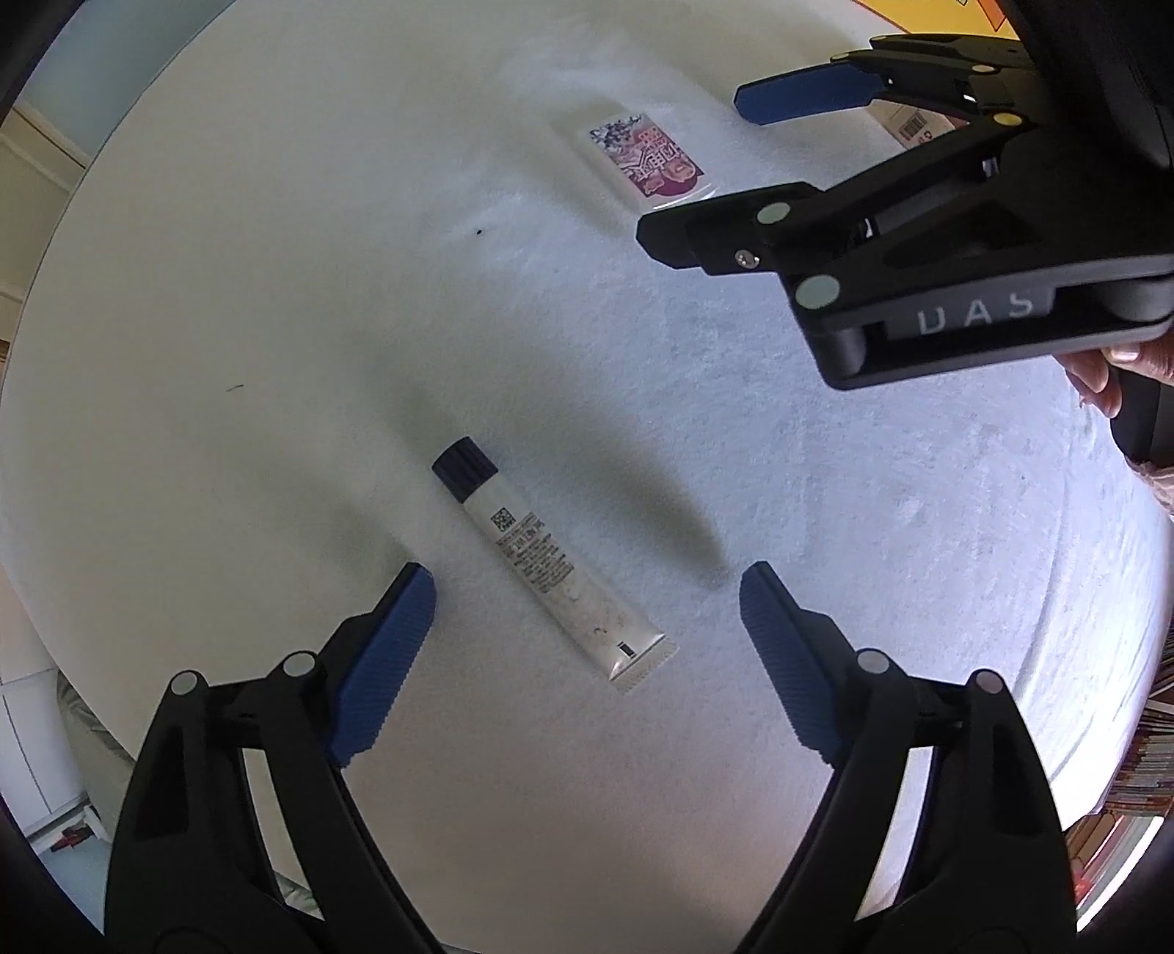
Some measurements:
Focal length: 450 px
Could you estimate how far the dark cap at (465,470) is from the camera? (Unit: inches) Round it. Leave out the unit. 4
